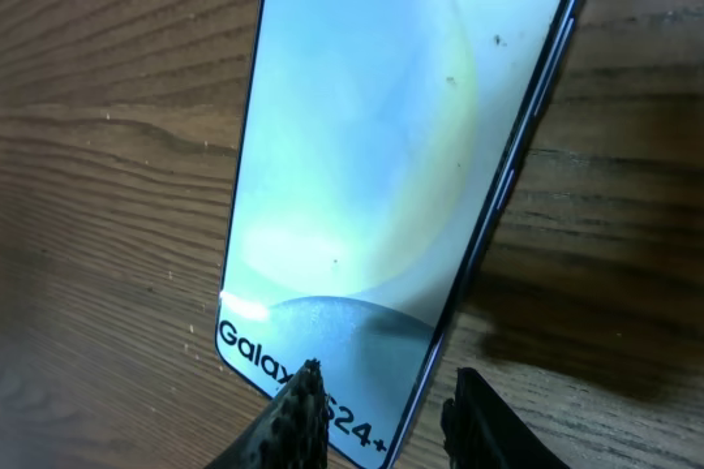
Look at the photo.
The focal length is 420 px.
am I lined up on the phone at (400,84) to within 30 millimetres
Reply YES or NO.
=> NO
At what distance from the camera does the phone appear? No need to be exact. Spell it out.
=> Ninety-five millimetres
